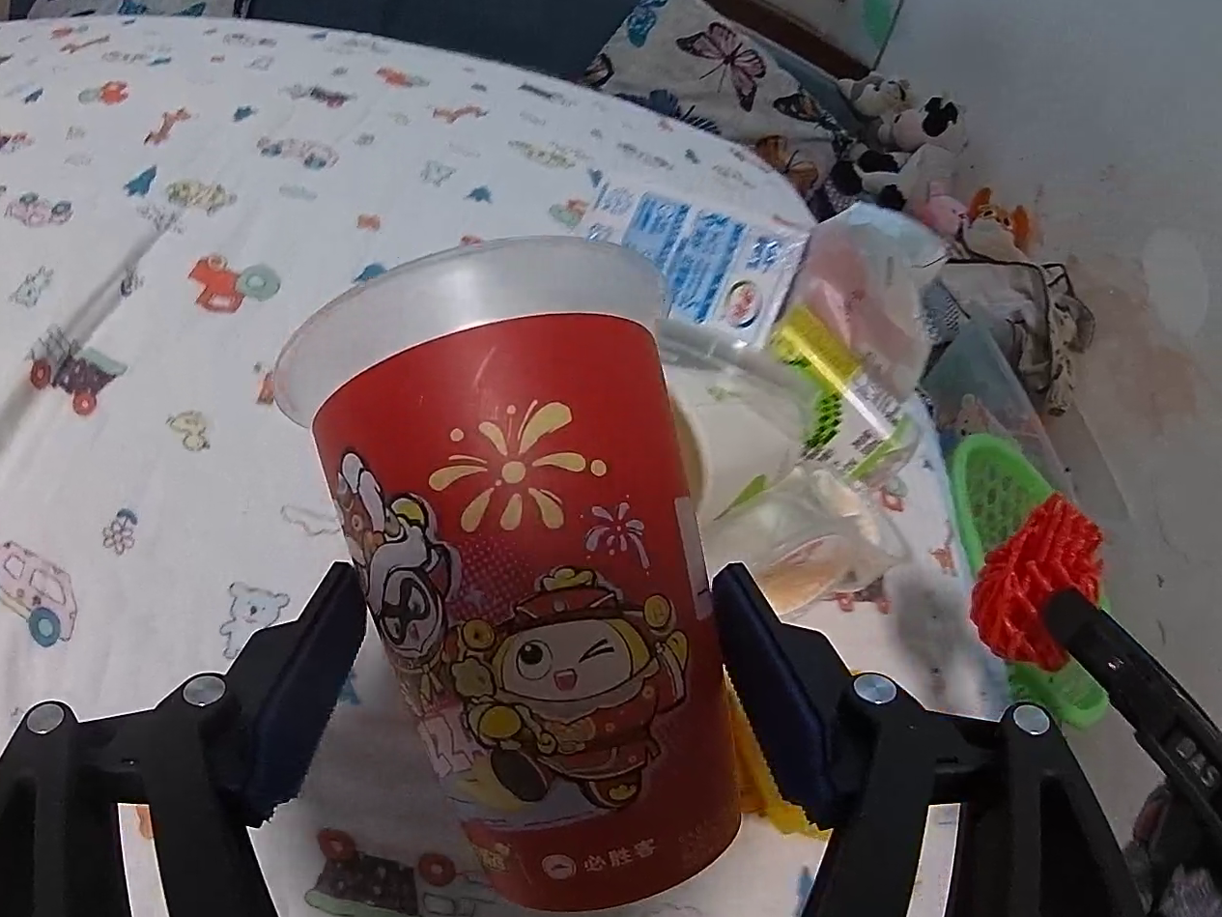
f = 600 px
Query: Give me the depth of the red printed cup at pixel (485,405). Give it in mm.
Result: Roughly 87 millimetres.
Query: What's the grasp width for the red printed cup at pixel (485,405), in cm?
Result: Around 5.7 centimetres, I'd say.
